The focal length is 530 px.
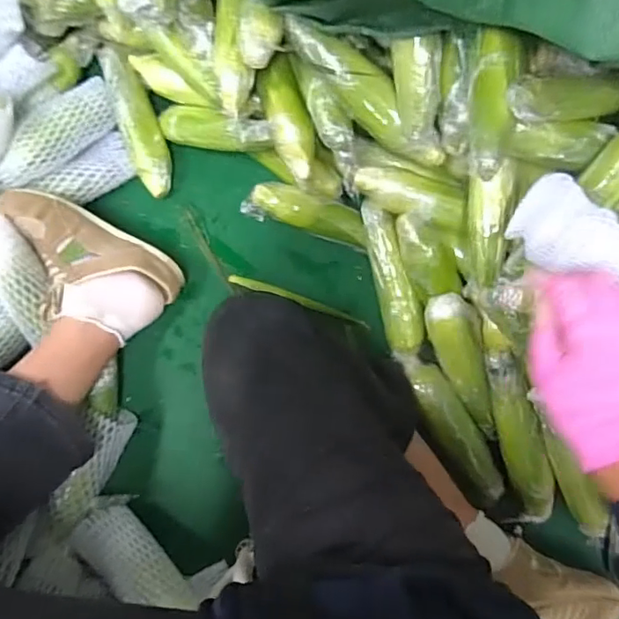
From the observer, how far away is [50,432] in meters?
0.607

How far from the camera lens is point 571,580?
1.987 ft

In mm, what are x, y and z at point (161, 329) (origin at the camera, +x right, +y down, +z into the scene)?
(-208, 30, 758)

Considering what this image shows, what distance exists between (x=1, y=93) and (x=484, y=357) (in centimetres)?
70.0

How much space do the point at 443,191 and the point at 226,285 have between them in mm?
322

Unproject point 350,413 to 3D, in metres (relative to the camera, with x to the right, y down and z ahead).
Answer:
(0.045, 0.113, 0.568)

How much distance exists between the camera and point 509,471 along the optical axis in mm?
679

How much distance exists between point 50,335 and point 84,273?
89 mm

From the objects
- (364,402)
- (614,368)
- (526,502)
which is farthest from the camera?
(526,502)

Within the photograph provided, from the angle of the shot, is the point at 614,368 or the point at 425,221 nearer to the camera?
the point at 614,368

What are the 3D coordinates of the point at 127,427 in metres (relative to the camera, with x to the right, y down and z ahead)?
(-0.246, 0.161, 0.719)

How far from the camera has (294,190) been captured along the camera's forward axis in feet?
2.362

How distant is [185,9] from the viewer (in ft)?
2.127

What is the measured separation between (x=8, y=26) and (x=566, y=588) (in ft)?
3.127

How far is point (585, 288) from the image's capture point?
382mm

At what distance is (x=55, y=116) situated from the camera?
74.9 cm

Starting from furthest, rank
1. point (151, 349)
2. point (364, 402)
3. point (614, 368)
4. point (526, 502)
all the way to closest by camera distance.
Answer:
point (151, 349)
point (526, 502)
point (364, 402)
point (614, 368)

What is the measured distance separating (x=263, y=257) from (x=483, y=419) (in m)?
0.376

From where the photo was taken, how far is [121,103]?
0.756 metres

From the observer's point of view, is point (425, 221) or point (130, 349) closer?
point (425, 221)

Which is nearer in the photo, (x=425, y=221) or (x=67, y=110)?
(x=425, y=221)

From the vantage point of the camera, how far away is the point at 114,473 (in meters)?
0.716

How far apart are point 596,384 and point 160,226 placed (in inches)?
24.15
